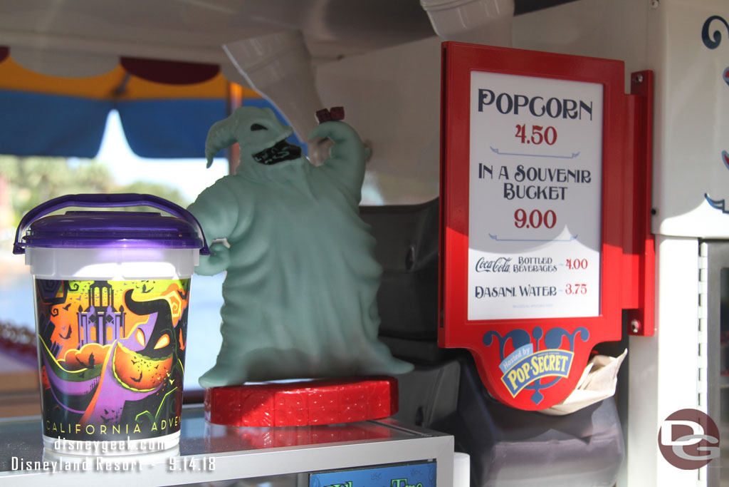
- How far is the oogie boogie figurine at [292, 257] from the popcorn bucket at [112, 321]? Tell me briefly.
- Around 0.27 meters.
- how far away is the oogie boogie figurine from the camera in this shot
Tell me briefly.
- About 1.40 meters.
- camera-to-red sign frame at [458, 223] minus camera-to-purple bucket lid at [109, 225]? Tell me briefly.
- Around 0.21 meters deeper.
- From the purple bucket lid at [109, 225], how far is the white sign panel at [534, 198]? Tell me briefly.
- Estimated: 0.54 meters.
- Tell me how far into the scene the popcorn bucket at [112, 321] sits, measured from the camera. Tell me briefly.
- 1.21 meters, roughly.
